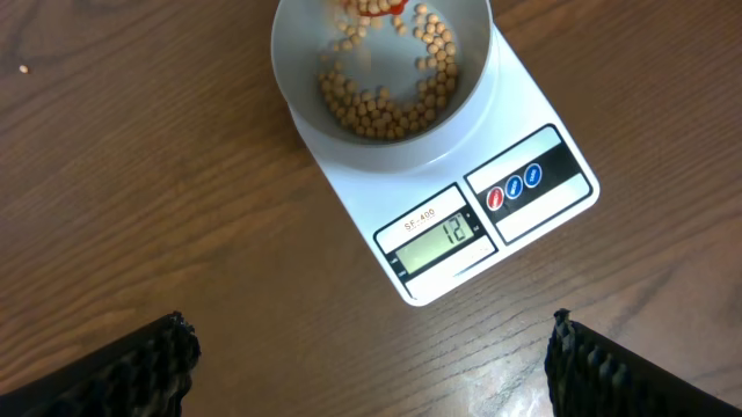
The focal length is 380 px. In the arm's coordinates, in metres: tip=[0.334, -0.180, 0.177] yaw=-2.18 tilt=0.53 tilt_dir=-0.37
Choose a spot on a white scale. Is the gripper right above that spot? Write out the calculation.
White scale: at (462, 200)
Spot straight below the gripper: (404, 273)
Gap right in the image ≈ 0.038 m
Gap up in the image ≈ 0.050 m
Image right, in the arm's axes = (cos(yaw), sin(yaw)) = (cos(-2.18), sin(-2.18)) = (-0.572, -0.820)
Image up, in the arm's axes = (-sin(yaw), cos(yaw)) = (0.820, -0.572)
Move = gap right × image right + gap up × image up = 0.038 × (-0.572, -0.820) + 0.050 × (0.820, -0.572) = (0.019, -0.060) m
Goal = tip + move = (0.334, -0.180) + (0.019, -0.060) = (0.353, -0.240) m
Length of the move = √(0.019² + (-0.060)²) = 0.063 m
Lined up (within 0.02 m)? 0.063 ≥ 0.02, so no
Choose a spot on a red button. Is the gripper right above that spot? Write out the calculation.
Red button: at (495, 196)
Spot straight below the gripper: (404, 273)
Gap right in the image ≈ 0.060 m
Gap up in the image ≈ 0.053 m
Image right, in the arm's axes = (cos(yaw), sin(yaw)) = (cos(-2.18), sin(-2.18)) = (-0.572, -0.820)
Image up, in the arm's axes = (-sin(yaw), cos(yaw)) = (0.820, -0.572)
Move = gap right × image right + gap up × image up = 0.060 × (-0.572, -0.820) + 0.053 × (0.820, -0.572) = (0.009, -0.080) m
Goal = tip + move = (0.334, -0.180) + (0.009, -0.080) = (0.343, -0.260) m
Length of the move = √(0.009² + (-0.080)²) = 0.081 m
Lined up (within 0.02 m)? 0.081 ≥ 0.02, so no
